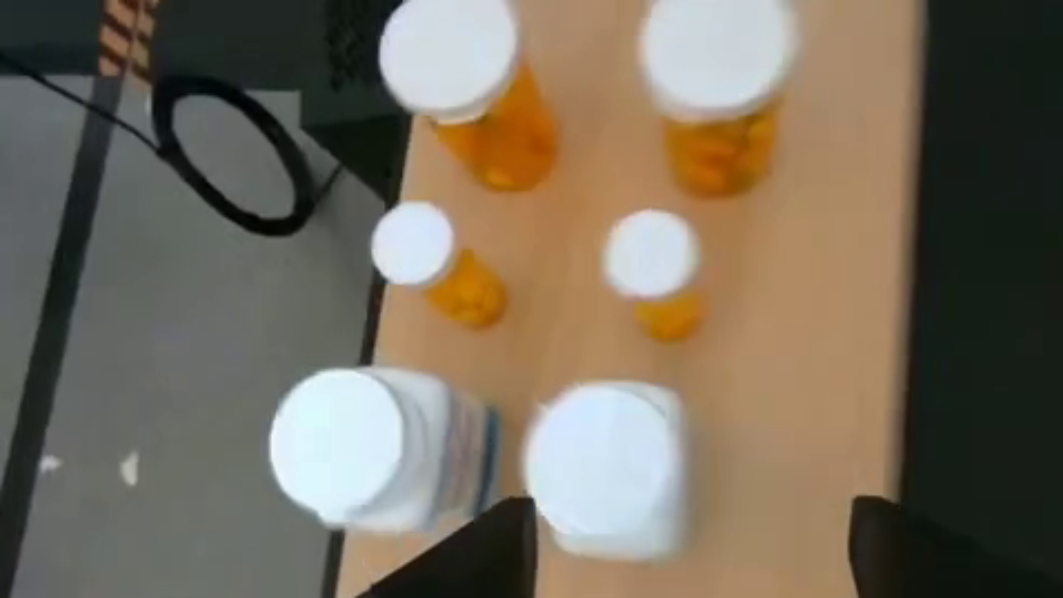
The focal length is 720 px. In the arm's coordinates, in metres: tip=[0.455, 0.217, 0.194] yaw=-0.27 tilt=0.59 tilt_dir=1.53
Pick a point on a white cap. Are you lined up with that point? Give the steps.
White cap: at (717, 43)
Going straight down, the gripper lands at: (717, 553)
Gap right in the image ~ 0.007 m
Gap up in the image ~ 0.146 m
Image right, in the arm's axes = (cos(yaw), sin(yaw)) = (cos(-0.27), sin(-0.27)) = (0.964, -0.267)
Image up, in the arm's axes = (-sin(yaw), cos(yaw)) = (0.267, 0.964)
Move = gap right * image right + gap up * image up = 0.007 * (0.964, -0.267) + 0.146 * (0.267, 0.964) = (0.046, 0.139) m
Target = tip + move = (0.455, 0.217) + (0.046, 0.139) = (0.501, 0.356) m
Distance to move = sqrt(0.046**2 + 0.139**2) = 0.146 m
Lined up (within 0.02 m)? 0.146 >= 0.02, so no
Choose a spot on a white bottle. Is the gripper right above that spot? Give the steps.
White bottle: at (381, 441)
Going straight down, the gripper lands at: (717, 553)
Gap right in the image ~ -0.085 m
Gap up in the image ~ 0.028 m
Image right, in the arm's axes = (cos(yaw), sin(yaw)) = (cos(-0.27), sin(-0.27)) = (0.964, -0.267)
Image up, in the arm's axes = (-sin(yaw), cos(yaw)) = (0.267, 0.964)
Move = gap right * image right + gap up * image up = -0.085 * (0.964, -0.267) + 0.028 * (0.267, 0.964) = (-0.074, 0.050) m
Target = tip + move = (0.455, 0.217) + (-0.074, 0.050) = (0.381, 0.267) m
Distance to move = sqrt((-0.074)**2 + 0.050**2) = 0.089 m
Lined up (within 0.02 m)? 0.089 >= 0.02, so no
